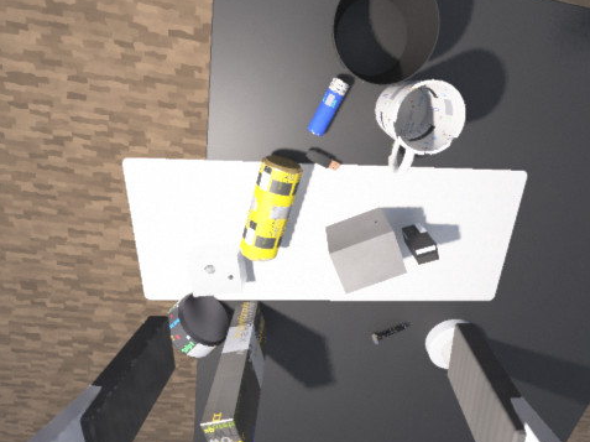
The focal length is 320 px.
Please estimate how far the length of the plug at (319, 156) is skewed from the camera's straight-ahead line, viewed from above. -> roughly 68 degrees
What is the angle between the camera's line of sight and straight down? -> roughly 25 degrees
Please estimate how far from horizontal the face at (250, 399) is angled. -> roughly 90 degrees
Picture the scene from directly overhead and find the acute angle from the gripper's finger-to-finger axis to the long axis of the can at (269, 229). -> roughly 73 degrees
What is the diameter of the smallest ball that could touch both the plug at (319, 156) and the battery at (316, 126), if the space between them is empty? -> roughly 0.019 m
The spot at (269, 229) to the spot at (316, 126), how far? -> roughly 0.141 m
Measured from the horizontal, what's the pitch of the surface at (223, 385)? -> roughly 90 degrees
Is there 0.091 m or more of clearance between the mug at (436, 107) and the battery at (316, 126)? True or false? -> false
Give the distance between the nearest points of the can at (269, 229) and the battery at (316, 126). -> roughly 0.044 m
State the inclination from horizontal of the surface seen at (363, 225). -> roughly 90 degrees
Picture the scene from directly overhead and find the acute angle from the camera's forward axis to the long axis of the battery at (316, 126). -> roughly 23 degrees
